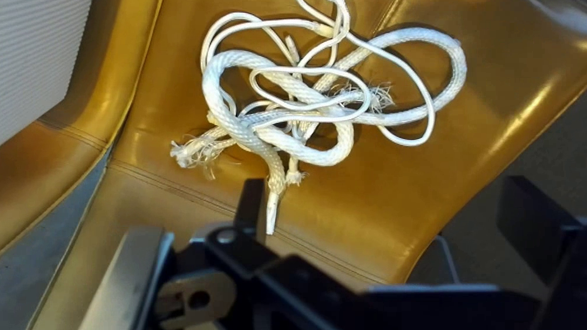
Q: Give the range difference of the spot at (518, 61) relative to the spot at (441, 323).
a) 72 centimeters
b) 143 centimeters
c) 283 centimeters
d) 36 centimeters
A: d
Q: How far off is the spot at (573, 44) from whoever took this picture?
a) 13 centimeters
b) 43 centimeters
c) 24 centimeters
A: b
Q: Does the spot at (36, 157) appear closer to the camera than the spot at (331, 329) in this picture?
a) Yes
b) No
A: b
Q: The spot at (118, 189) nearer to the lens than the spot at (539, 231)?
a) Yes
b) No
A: b
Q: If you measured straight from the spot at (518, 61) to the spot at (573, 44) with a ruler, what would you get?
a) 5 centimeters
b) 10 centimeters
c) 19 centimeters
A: a
